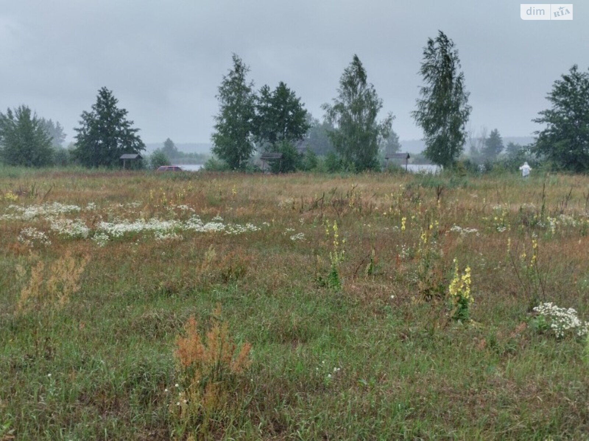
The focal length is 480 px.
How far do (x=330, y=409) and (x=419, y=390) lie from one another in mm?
792

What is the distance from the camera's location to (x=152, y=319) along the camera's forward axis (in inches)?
215

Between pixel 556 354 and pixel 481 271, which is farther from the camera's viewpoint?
pixel 481 271

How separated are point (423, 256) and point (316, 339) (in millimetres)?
2962

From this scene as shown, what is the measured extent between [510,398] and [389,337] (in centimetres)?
149

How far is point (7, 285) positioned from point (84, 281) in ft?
3.37

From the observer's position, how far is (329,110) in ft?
139

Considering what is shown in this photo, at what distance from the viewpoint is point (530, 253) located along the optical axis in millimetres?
9117

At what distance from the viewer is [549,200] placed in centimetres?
1691

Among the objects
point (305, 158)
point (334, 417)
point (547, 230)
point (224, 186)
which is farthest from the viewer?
point (305, 158)

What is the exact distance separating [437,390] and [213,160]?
4750cm

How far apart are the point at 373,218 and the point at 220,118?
112 ft

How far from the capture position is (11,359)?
14.0 ft

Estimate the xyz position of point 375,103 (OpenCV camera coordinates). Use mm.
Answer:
(7120, -10252, 41719)

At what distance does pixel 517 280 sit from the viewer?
7.24 m

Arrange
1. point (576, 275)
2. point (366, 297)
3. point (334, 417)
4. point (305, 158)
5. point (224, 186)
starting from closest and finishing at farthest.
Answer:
point (334, 417) → point (366, 297) → point (576, 275) → point (224, 186) → point (305, 158)

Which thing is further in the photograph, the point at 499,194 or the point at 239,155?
the point at 239,155

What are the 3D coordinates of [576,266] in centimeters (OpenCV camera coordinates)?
(481, 79, 810)

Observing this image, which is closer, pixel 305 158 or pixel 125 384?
pixel 125 384

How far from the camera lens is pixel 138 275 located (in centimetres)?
736

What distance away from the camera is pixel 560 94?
141ft

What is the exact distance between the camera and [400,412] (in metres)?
3.60

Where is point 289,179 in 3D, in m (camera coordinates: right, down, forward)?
(-0.28, -2.33, 26.70)
